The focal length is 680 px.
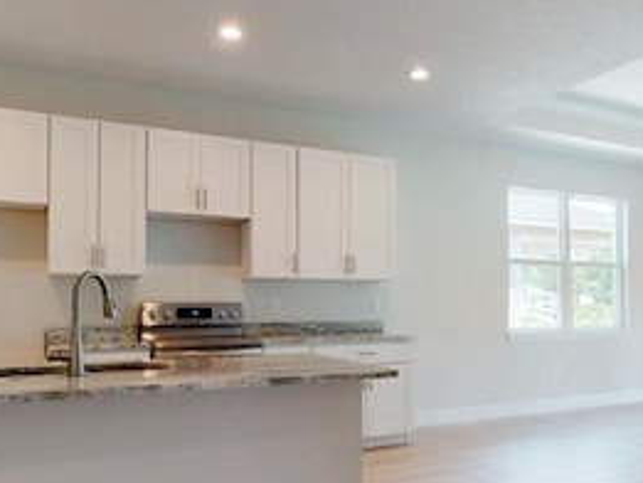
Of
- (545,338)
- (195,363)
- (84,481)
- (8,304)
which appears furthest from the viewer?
(545,338)

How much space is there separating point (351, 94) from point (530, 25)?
1.68 m

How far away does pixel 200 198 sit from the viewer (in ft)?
16.0

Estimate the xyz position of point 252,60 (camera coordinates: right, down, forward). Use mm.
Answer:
(-422, -1157, 4425)

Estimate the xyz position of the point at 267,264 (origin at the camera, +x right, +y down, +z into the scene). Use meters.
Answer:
(-0.38, 0.18, 5.09)

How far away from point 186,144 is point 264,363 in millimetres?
2408

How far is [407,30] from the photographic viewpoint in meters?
3.85

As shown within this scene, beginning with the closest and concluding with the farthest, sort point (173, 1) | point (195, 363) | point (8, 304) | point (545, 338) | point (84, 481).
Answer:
point (84, 481), point (195, 363), point (173, 1), point (8, 304), point (545, 338)

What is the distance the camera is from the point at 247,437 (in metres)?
2.63

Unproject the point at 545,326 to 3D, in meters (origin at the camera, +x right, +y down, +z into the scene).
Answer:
(2.32, 0.88, 6.74)

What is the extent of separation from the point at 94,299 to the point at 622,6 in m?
3.78

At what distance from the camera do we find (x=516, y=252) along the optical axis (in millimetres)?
6650

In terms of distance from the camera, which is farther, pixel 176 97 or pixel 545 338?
pixel 545 338

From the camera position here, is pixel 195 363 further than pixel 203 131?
No

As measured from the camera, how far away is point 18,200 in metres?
4.40

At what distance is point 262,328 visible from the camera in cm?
533

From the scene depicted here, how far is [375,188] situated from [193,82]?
164cm

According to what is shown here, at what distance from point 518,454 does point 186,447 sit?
10.3ft

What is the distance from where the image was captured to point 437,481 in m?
4.21

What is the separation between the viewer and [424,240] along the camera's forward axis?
6131 millimetres

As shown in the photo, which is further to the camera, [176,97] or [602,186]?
[602,186]

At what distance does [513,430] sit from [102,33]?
14.5 feet

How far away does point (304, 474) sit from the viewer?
2717mm
